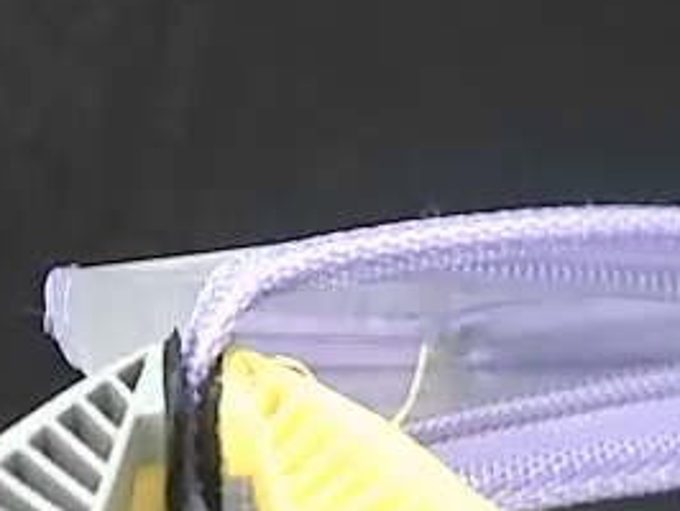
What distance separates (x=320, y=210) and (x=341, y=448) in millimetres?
227

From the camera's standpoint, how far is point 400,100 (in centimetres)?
34.8

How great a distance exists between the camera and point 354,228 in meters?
0.338

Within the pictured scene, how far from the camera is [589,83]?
1.168ft

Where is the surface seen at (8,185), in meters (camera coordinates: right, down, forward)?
(-0.095, -0.020, 0.331)

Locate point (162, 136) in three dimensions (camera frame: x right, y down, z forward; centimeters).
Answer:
(-5.2, -3.5, 33.8)

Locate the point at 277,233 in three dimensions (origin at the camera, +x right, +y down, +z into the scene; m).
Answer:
(-0.018, -0.006, 0.336)

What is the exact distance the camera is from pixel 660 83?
0.359m

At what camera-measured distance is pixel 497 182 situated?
346 mm

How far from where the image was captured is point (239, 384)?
13.2 cm

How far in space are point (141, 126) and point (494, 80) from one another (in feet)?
0.355

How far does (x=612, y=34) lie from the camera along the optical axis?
0.360 meters

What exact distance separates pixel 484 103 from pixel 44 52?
13.3cm

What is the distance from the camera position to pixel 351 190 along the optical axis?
34.1 cm

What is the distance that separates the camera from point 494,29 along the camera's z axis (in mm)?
356
